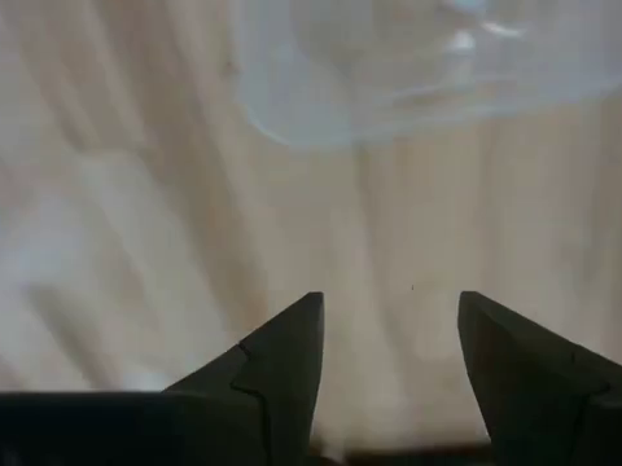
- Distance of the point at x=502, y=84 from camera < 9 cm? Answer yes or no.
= no
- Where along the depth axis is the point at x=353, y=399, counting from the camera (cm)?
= 32.4
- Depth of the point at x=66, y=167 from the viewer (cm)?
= 25.3
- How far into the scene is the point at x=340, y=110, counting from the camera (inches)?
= 8.6
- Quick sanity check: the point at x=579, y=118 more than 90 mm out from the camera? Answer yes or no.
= yes
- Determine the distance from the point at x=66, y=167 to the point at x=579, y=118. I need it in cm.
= 28.2
